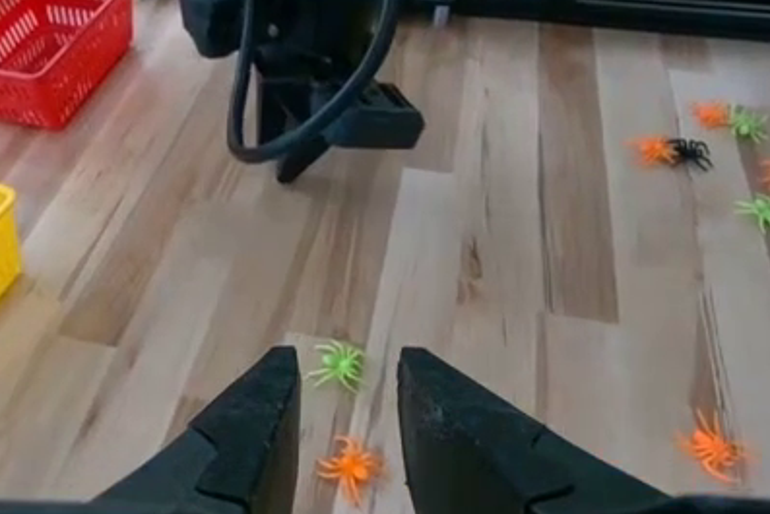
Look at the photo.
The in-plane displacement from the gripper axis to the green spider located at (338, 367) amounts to 1.1 centimeters to the right and 10.5 centimeters down.
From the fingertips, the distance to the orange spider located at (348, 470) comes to 20.1 centimeters.
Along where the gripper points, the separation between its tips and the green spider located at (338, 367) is 19.7 centimeters.
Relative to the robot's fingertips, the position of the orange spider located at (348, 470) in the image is lower.
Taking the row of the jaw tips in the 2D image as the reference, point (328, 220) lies above it.
